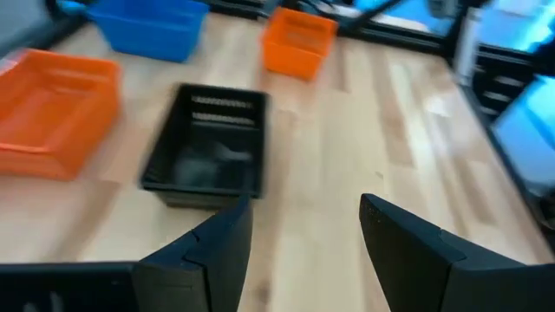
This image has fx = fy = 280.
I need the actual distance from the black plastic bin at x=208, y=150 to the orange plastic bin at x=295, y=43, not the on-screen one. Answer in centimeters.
34.5
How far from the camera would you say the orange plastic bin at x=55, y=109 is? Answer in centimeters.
35.7
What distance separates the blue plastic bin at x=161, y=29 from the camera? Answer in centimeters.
42.6
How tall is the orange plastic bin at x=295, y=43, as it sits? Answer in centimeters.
5.6
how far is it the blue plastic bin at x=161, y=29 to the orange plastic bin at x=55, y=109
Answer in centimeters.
18.5
